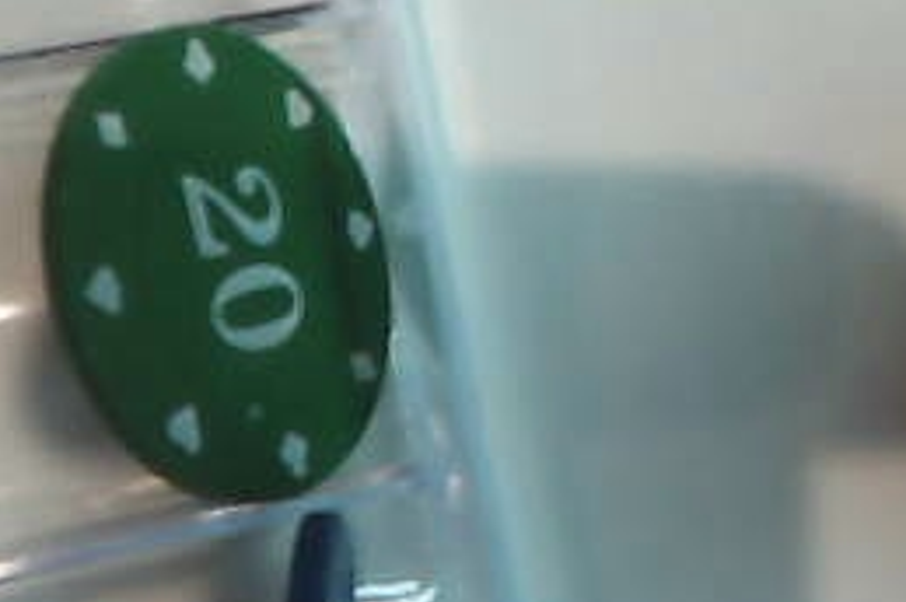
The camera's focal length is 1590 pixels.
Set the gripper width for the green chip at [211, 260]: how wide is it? 1.1 inches
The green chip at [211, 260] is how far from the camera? 5.2 inches
